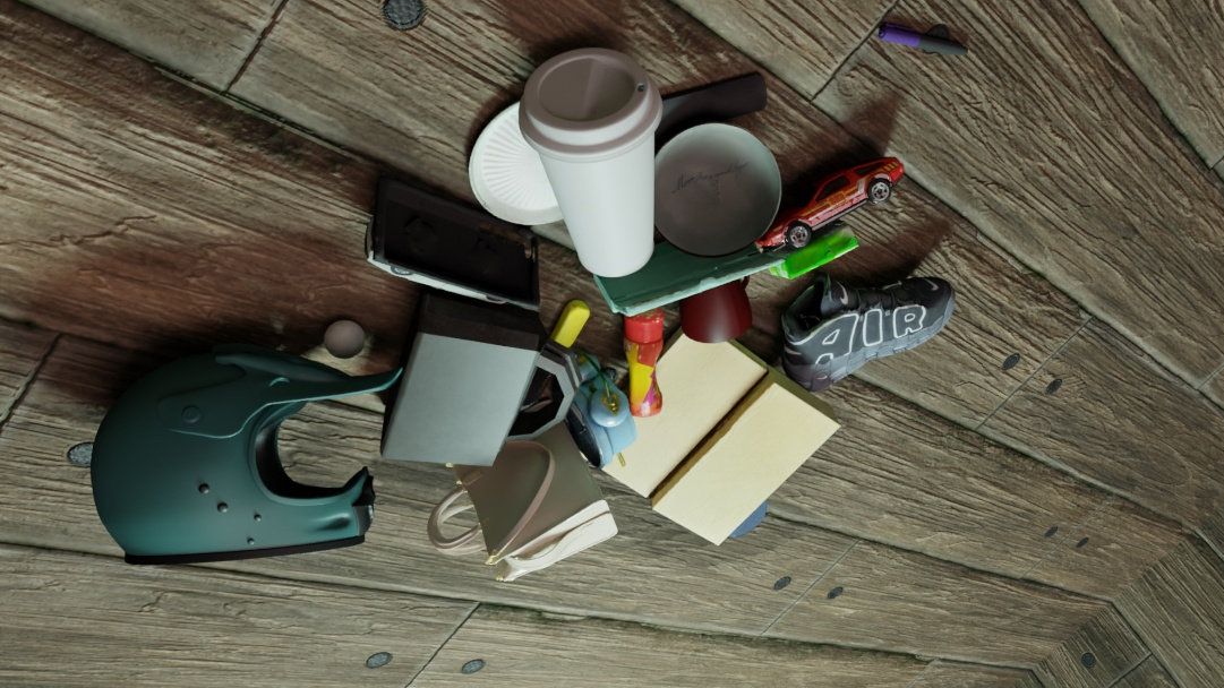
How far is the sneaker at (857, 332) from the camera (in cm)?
136.5
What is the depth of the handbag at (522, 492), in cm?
123.0
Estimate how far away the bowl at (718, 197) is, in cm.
112.4
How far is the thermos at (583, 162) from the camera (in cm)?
101.2
